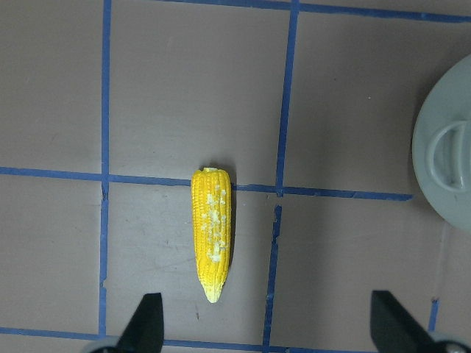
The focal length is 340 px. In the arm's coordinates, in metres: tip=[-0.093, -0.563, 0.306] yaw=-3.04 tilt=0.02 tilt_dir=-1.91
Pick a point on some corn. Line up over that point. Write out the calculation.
Corn: pixel (210, 183)
Spot straight below the gripper: (246, 198)
Gap right in the picture ≈ -0.046 m
Gap up in the picture ≈ 0.027 m
Picture right, in the arm's axes = (cos(yaw), sin(yaw)) = (cos(-3.04), sin(-3.04)) = (-0.995, -0.101)
Picture up, in the arm's axes = (-sin(yaw), cos(yaw)) = (0.101, -0.995)
Move = gap right × picture right + gap up × picture up = -0.046 × (-0.995, -0.101) + 0.027 × (0.101, -0.995) = (0.048, -0.022) m
Target = tip + move = (-0.093, -0.563) + (0.048, -0.022) = (-0.045, -0.585) m
Length of the move = √(0.048² + (-0.022)²) = 0.053 m
Lined up before the move (within 0.02 m)? 0.053 ≥ 0.02, so no
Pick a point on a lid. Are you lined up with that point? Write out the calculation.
Lid: pixel (442, 132)
Spot straight below the gripper: (246, 198)
Gap right in the picture ≈ 0.194 m
Gap up in the picture ≈ 0.082 m
Picture right, in the arm's axes = (cos(yaw), sin(yaw)) = (cos(-3.04), sin(-3.04)) = (-0.995, -0.101)
Picture up, in the arm's axes = (-sin(yaw), cos(yaw)) = (0.101, -0.995)
Move = gap right × picture right + gap up × picture up = 0.194 × (-0.995, -0.101) + 0.082 × (0.101, -0.995) = (-0.185, -0.101) m
Target = tip + move = (-0.093, -0.563) + (-0.185, -0.101) = (-0.278, -0.664) m
Length of the move = √((-0.185)² + (-0.101)²) = 0.211 m
Lined up (within 0.02 m)? 0.211 ≥ 0.02, so no
